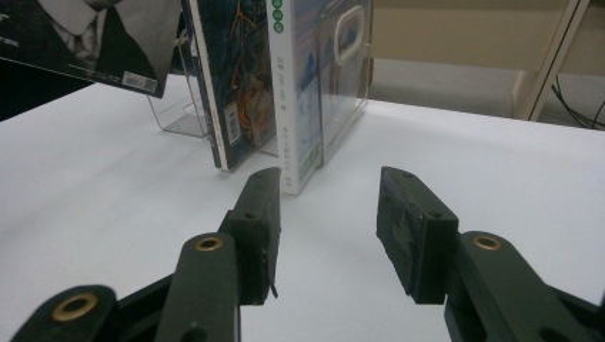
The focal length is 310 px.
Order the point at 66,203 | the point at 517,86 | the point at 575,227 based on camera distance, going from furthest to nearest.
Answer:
1. the point at 517,86
2. the point at 66,203
3. the point at 575,227

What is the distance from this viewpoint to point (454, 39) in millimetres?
1342

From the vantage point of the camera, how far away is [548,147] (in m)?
0.321

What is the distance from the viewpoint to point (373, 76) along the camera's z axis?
219.6cm

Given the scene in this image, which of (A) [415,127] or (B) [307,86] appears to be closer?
(B) [307,86]

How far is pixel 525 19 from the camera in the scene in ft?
3.919

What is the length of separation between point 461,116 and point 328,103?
0.196 metres

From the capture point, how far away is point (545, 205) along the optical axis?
25.7 centimetres

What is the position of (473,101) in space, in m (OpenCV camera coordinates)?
(1.003, -0.416, 1.806)

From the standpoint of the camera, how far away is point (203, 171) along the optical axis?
1.082ft

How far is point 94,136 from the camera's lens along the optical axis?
411mm

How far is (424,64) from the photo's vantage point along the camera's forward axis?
2.304 metres

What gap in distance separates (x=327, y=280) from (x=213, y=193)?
0.145 meters

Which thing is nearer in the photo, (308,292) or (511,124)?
(308,292)

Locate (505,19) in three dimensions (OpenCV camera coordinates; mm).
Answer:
(811, -612, 1221)

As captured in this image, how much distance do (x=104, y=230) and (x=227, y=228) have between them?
0.254m

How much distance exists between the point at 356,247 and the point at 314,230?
0.121 ft

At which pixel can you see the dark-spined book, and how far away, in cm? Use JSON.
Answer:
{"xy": [223, 79], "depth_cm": 26.9}
